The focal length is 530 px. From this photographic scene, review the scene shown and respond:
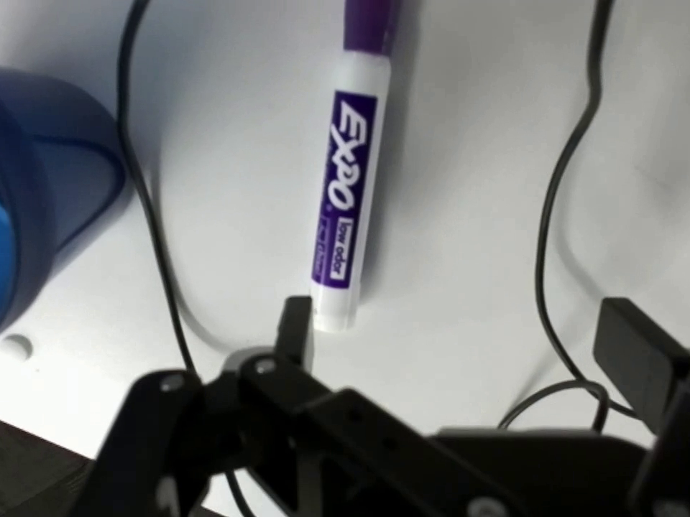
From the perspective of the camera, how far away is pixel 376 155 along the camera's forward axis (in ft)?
0.577

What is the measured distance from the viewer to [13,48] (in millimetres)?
182

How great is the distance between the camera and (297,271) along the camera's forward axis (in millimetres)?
201

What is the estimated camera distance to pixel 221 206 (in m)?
0.195

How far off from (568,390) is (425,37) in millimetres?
149

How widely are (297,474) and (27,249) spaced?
0.078 meters

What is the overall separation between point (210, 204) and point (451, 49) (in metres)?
0.101

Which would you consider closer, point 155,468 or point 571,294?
point 155,468

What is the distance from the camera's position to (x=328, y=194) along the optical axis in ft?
0.579

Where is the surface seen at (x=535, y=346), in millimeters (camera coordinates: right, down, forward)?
(76, 35, 208)

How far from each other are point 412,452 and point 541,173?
0.136 meters

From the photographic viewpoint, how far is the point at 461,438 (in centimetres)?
9.5

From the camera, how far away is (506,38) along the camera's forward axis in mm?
176

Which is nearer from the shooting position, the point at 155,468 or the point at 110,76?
the point at 155,468

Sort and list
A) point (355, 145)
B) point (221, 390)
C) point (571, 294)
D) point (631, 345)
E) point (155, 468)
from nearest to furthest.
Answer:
point (155, 468) → point (221, 390) → point (631, 345) → point (355, 145) → point (571, 294)

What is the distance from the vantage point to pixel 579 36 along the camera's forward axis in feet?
0.574

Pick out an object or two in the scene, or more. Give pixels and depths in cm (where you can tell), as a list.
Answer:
- black cable [151,216]
- marker [347,179]: 17.4 cm
- blue cup [30,179]: 11.8 cm

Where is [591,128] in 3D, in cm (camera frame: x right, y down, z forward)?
(8.6, -4.6, 18.3)
